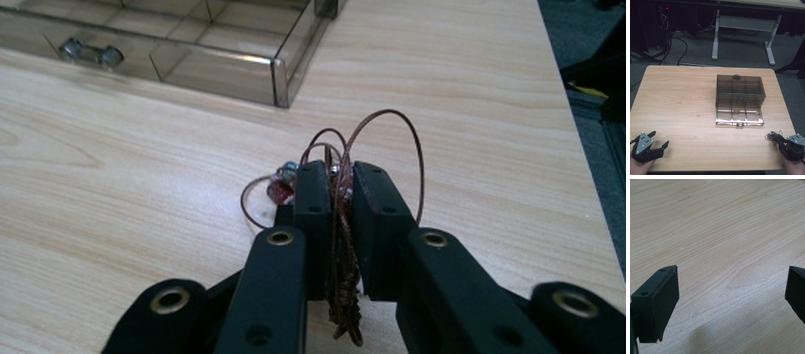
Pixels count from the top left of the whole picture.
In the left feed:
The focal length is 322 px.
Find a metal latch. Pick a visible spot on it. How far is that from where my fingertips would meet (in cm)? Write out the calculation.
Where the fingertips would meet: pixel (337, 195), depth ~ 11.2 cm
Metal latch: pixel (90, 52), depth ~ 17.8 cm
Ahead = object depth - fingertip depth = 17.8 - 11.2 = 6.6 cm
Right of the fingertips ~ -13.3 cm
Down from the fingertips ~ -7.6 cm
Distance = sqrt(ahead**2 + right**2 + down**2) = sqrt(6.6**2 + (-13.3)**2 + (-7.6)**2) = 16.7 cm
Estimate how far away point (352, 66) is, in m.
0.200
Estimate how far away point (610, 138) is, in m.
0.851
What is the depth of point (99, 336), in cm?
10.8
